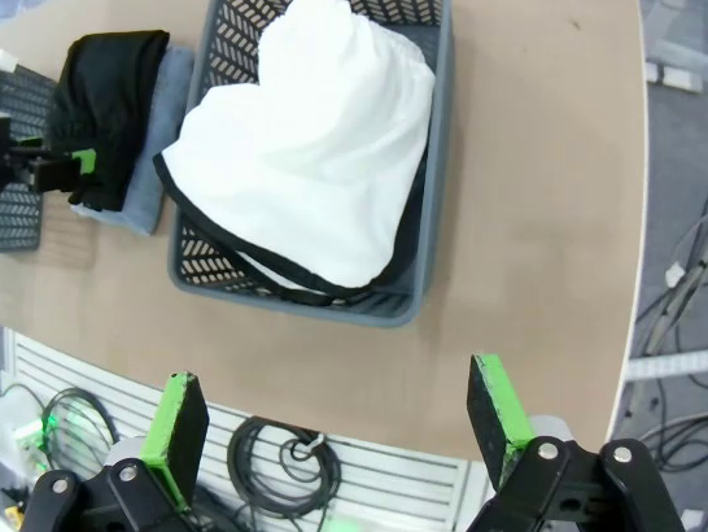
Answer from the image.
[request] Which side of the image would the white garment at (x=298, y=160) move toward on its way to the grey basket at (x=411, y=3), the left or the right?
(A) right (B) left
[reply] A
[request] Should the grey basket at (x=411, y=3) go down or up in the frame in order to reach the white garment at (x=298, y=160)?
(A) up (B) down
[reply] B
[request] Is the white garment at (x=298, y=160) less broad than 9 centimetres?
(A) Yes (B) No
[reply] B
